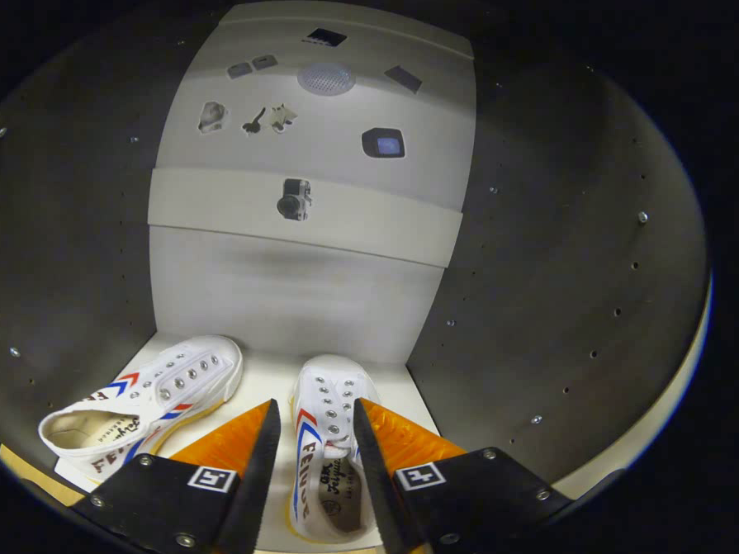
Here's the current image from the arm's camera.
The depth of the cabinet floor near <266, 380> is 0.257 meters.
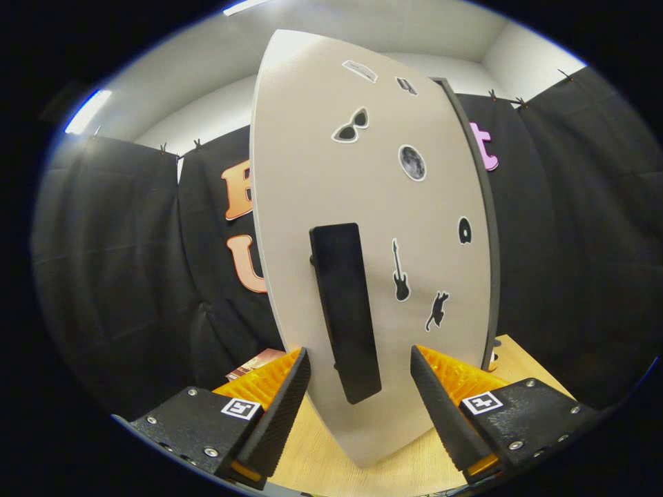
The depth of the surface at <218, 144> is 1.033 meters.
